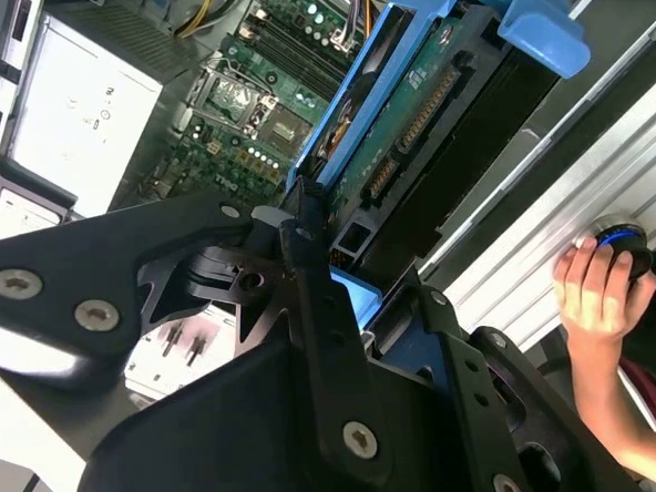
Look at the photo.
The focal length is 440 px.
| the point at (116, 79) depth | 288mm |
| the point at (464, 173) depth | 117mm |
| the point at (275, 101) depth | 429mm |
| the point at (490, 81) depth | 107mm |
| the point at (591, 463) depth | 87mm |
